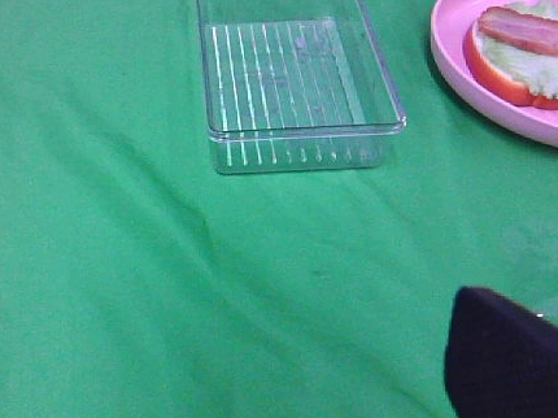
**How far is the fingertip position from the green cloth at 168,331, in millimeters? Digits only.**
272

